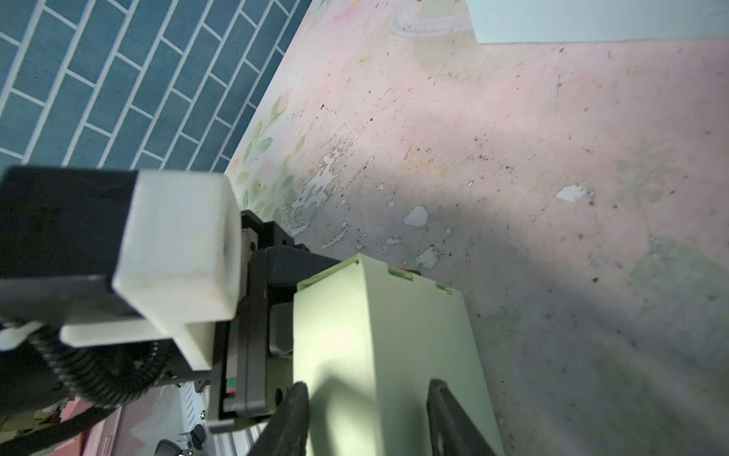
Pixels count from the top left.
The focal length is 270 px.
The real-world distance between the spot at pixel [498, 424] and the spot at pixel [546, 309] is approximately 0.06 m.
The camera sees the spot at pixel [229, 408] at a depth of 0.11 m.
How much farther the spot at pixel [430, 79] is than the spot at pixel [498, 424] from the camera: 0.12 m.
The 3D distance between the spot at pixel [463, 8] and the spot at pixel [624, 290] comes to 0.26 m.
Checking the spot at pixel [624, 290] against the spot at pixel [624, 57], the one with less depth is the spot at pixel [624, 290].
